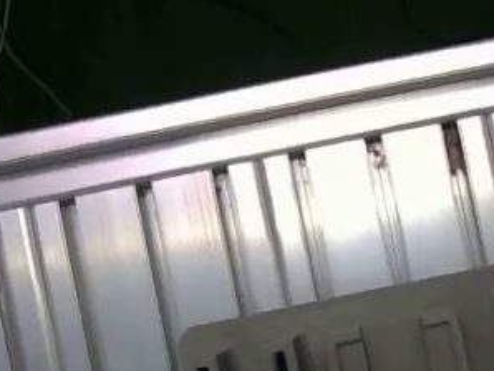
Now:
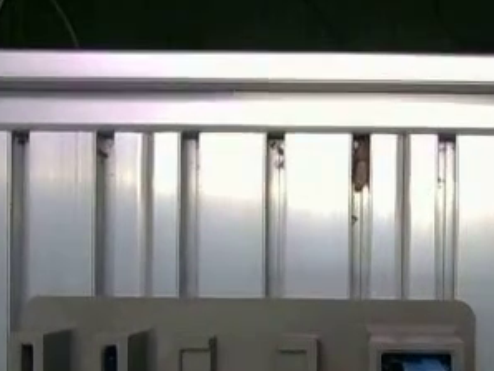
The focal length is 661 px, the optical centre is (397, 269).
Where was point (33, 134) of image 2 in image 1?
[156, 183]
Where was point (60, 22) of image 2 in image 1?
[50, 101]
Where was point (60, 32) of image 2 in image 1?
[52, 110]
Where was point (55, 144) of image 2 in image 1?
[177, 188]
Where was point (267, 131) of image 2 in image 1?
[365, 137]
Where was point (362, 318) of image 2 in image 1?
[488, 284]
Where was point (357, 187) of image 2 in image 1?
[453, 171]
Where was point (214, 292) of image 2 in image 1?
[349, 289]
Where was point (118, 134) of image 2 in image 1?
[231, 168]
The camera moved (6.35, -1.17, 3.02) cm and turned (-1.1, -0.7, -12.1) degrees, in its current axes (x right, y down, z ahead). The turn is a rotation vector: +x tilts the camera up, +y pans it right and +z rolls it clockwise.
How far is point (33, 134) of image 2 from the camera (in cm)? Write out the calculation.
Match in image 1: (156, 183)
Lens distortion: small
Corrected for the turn = (156, 183) rotated by (1.1, 0.7, 12.1) degrees = (189, 123)
Shift in x = 189 - 33 = 156 px
Pixels from centre = 189 - 397 = -208 px
Depth = (focal length * move right - pixels from centre * move ahead) / shift = (661 * 6.35 - (-208) * 3.02) / 156 = (4197.35 - (-628.16)) / 156 = 4825.51 / 156 = 30.9 cm
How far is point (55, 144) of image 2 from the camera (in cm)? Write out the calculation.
Match in image 1: (177, 188)
Lens distortion: small
Corrected for the turn = (177, 188) rotated by (1.1, 0.7, 12.1) degrees = (208, 132)
Shift in x = 208 - 55 = 153 px
Pixels from centre = 208 - 397 = -189 px
Depth = (focal length * move right - pixels from centre * move ahead) / shift = (661 * 6.35 - (-189) * 3.02) / 153 = (4197.35 - (-570.78)) / 153 = 4768.13 / 153 = 31.2 cm
